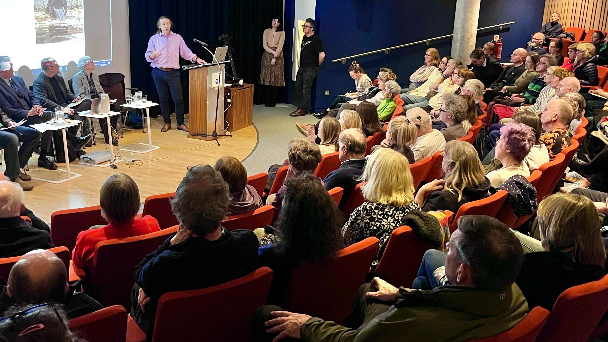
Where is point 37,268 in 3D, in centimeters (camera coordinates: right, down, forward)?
(-91, 33, 208)

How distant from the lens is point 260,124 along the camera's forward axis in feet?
32.3

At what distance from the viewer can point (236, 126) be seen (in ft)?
30.5

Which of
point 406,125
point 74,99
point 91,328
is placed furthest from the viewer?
point 74,99

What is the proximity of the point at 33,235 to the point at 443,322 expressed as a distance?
2.02 m

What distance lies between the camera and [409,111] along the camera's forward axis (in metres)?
5.54

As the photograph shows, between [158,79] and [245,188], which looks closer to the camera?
[245,188]

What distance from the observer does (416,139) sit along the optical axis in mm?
5033

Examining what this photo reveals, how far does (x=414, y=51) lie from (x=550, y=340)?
10.7 metres

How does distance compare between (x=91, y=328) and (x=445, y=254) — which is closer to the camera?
(x=91, y=328)

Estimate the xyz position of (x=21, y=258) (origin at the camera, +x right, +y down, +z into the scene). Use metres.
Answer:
(-1.00, 0.31, 2.15)

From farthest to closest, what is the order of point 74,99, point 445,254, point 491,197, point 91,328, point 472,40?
point 472,40
point 74,99
point 491,197
point 445,254
point 91,328

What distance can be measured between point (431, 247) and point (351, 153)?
4.50 feet

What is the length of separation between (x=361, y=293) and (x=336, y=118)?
186 inches

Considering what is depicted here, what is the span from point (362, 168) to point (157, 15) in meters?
6.83

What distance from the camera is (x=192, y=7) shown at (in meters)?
10.2

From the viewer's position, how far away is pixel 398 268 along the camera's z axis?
301 centimetres

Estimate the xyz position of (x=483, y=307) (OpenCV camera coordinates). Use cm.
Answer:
(59, 44, 199)

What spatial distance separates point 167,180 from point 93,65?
2.42m

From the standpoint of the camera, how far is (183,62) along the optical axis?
1012 cm

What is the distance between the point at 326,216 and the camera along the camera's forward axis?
251cm

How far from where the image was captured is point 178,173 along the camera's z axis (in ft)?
22.8

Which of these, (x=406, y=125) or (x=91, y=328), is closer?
(x=91, y=328)
